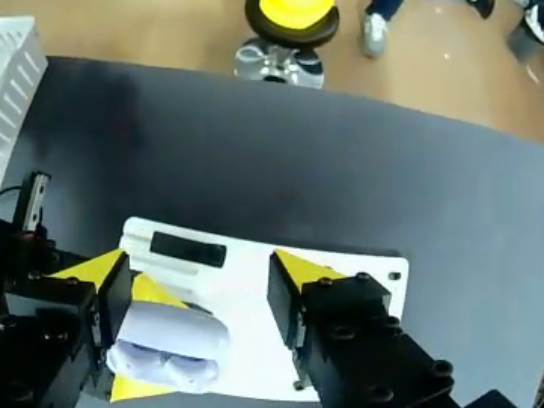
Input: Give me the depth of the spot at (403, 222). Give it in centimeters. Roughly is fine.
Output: 34 cm.
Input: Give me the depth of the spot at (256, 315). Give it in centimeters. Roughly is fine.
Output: 29 cm.
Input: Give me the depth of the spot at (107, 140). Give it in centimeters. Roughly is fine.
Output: 31 cm.
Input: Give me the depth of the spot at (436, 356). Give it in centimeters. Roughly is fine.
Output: 32 cm.
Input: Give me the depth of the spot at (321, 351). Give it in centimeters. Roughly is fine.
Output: 8 cm.
